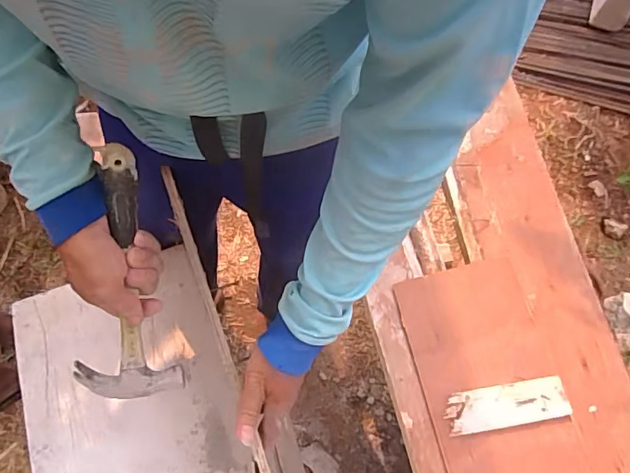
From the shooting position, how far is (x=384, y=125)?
0.362 meters

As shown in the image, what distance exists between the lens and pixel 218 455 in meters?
0.678

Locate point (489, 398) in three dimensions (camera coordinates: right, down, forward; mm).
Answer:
(268, 250, 767)

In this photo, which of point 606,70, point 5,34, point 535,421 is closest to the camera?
point 5,34

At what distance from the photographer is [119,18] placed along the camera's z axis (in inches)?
10.71

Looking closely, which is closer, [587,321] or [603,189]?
[587,321]

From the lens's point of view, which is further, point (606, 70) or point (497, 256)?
point (606, 70)

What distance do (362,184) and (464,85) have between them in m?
0.106

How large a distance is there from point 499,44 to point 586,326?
0.726 m

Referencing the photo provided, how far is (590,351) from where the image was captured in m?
0.857

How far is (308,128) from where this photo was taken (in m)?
0.496

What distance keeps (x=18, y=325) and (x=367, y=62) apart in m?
0.698

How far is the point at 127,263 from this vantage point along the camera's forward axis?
17.27 inches

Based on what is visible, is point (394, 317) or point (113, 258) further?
point (394, 317)

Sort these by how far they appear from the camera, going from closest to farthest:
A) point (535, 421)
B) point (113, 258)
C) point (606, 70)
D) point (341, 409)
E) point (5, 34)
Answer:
point (5, 34), point (113, 258), point (535, 421), point (341, 409), point (606, 70)

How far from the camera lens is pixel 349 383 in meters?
1.244

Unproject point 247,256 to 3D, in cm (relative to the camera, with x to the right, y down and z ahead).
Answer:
(-19.6, 5.6, 136.9)

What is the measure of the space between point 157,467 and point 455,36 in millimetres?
657

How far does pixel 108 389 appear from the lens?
50.0cm

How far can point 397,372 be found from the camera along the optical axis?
0.787m

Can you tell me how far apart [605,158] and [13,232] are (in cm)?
185.5

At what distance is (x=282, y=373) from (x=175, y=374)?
5.72 inches

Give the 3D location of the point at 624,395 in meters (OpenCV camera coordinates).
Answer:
(0.500, 0.258, 0.823)
